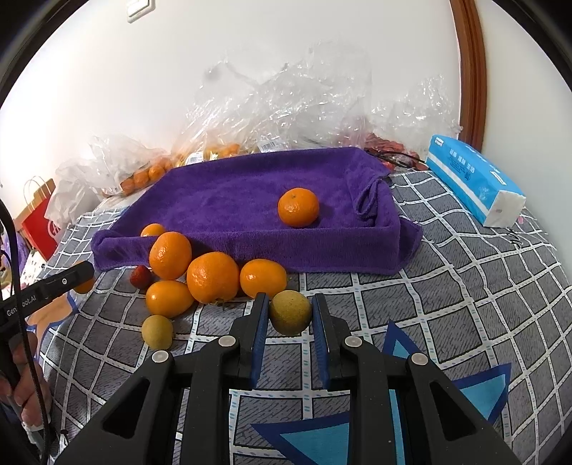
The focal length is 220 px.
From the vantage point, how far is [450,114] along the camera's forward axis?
0.281 metres

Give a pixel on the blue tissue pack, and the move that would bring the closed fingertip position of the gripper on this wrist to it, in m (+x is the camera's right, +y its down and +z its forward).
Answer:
[474,181], offset (0.220, -0.112, 0.059)

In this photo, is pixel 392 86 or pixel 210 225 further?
pixel 392 86

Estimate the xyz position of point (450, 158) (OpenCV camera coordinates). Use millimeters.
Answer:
(219, -116, 226)

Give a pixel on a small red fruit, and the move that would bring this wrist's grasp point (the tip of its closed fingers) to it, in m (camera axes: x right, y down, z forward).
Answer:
(140, 276), offset (-0.146, -0.004, 0.048)

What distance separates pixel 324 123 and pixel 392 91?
23.3cm

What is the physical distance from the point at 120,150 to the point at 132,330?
0.376 metres

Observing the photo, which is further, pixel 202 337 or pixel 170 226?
pixel 170 226

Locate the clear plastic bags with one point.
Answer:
[286,104]

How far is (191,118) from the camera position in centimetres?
36.8

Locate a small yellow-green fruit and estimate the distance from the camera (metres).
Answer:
[290,312], 0.106 metres

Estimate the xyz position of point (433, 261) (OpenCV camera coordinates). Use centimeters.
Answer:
(12.3, 1.5, 16.0)

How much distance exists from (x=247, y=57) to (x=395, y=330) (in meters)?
0.526

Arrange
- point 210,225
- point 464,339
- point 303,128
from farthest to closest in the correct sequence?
point 303,128, point 210,225, point 464,339

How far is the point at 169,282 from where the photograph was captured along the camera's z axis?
15.5cm

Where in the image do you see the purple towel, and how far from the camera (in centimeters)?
(243, 193), 29.5 centimeters

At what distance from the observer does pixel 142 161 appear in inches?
14.63

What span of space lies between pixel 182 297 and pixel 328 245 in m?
0.120

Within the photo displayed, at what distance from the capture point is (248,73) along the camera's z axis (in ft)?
1.196

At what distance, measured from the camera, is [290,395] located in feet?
0.351

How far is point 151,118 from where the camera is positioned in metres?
0.414

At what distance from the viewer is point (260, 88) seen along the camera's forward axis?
34.8 cm
